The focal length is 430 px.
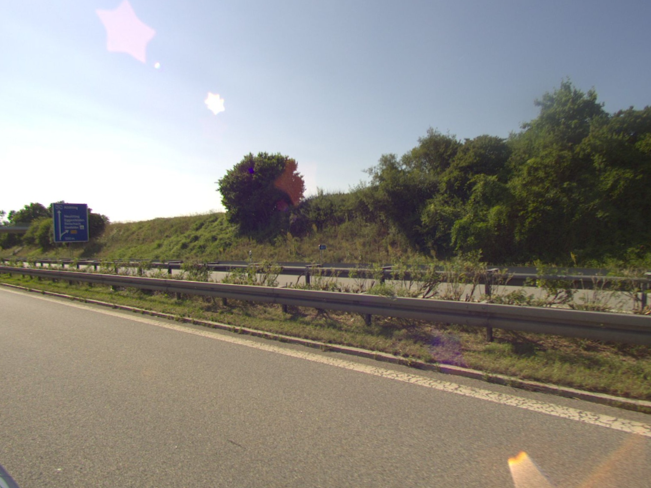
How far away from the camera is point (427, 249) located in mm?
25134

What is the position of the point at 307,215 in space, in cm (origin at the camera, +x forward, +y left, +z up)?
(3446, 146, 224)

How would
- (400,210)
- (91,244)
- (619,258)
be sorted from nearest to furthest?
(619,258) → (400,210) → (91,244)

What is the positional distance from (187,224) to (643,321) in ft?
166

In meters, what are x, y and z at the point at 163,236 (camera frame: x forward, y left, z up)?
(51.43, 19.64, 0.92)

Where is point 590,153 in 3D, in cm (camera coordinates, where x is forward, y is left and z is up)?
(2075, -1274, 425)

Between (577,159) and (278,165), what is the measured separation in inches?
1007

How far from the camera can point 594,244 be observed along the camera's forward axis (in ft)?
64.8

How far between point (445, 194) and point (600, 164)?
293 inches

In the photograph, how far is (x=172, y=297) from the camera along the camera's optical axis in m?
11.6

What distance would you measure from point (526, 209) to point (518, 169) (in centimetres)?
272

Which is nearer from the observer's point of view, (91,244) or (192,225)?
(192,225)

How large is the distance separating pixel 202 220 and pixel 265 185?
14762 millimetres

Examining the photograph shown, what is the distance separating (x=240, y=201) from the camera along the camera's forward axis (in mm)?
39490

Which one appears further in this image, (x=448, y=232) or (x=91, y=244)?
(x=91, y=244)

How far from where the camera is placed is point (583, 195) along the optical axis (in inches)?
791

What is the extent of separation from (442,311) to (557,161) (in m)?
19.2

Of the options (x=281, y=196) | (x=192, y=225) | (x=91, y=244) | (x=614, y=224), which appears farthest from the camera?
(x=91, y=244)

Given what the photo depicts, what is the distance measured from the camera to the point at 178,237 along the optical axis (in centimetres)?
4726

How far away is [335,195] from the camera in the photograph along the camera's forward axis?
122ft

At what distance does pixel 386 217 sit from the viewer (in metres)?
27.6

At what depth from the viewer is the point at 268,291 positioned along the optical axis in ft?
26.5
